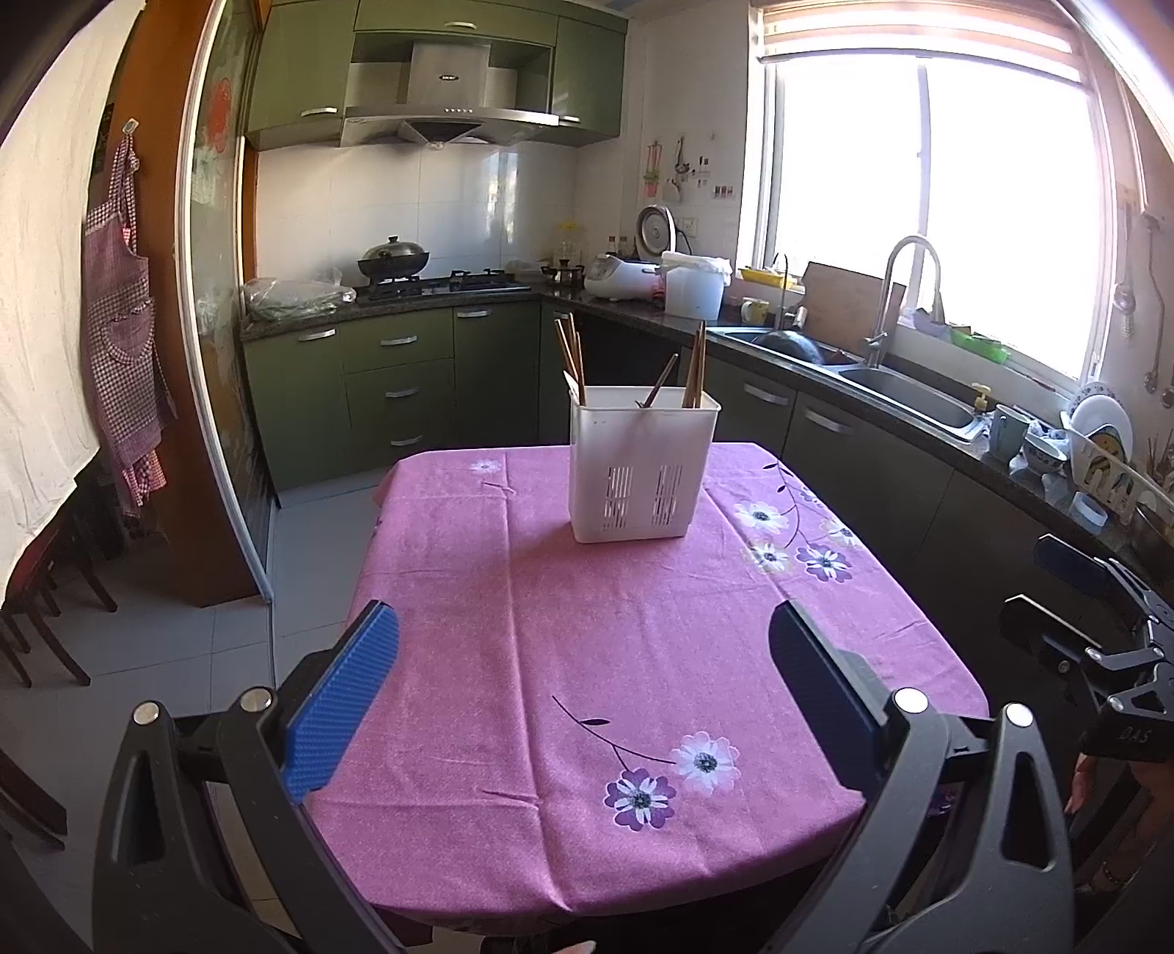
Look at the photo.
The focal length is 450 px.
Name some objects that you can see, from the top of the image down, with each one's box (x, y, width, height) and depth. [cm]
- silver faucet: [864, 234, 77, 134]; 105.2 cm
- black wok with lid: [357, 236, 73, 47]; 157.9 cm
- white rice cooker: [583, 254, 80, 47]; 155.7 cm
- wooden cutting board: [801, 261, 104, 95]; 122.4 cm
- white plastic bucket: [664, 266, 65, 56]; 136.8 cm
- gas stove: [357, 269, 172, 32]; 192.8 cm
- stainless steel sink: [709, 327, 151, 39]; 113.5 cm
- stainless steel sink: [836, 365, 146, 76]; 91.2 cm
- white plastic basket: [566, 376, 154, 167]; 44.2 cm
- pink tablecloth: [309, 445, 678, 486]; 29.1 cm

